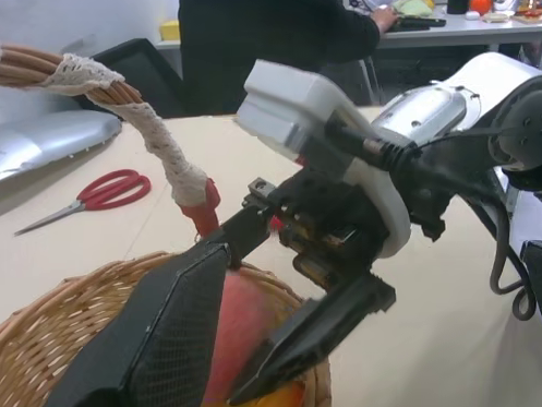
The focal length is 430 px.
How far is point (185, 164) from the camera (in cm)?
19.8
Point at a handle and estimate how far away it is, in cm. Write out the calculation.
Position in the image: (98, 196)
Edges: (81, 201), (148, 179)
Size in the image = √((148 − 81)² + (201 − 179)²) = 71 px
Real size ≈ 9.3 cm
Depth = focal length × real size ÷ size in the image = 430 × 9.3 ÷ 71 = 56.3 cm
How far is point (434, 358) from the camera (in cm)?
33.8
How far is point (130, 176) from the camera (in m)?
0.632
